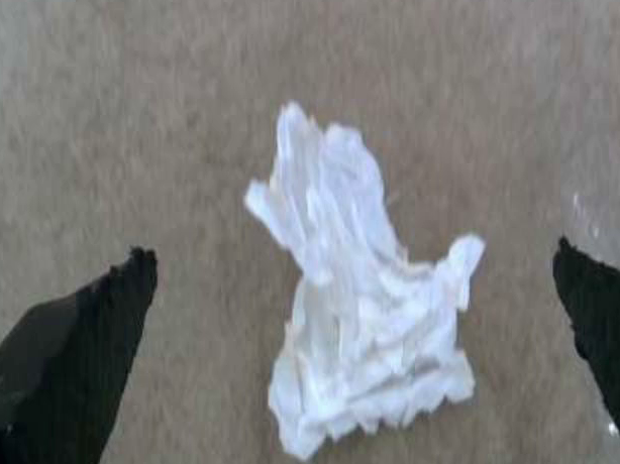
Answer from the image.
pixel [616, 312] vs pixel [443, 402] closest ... pixel [616, 312]
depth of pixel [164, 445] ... 0.199 meters
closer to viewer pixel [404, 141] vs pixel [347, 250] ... pixel [347, 250]
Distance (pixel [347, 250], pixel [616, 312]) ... 0.117 meters
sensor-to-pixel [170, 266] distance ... 0.224 meters
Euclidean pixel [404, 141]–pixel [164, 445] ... 0.155 meters
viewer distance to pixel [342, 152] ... 0.236 meters
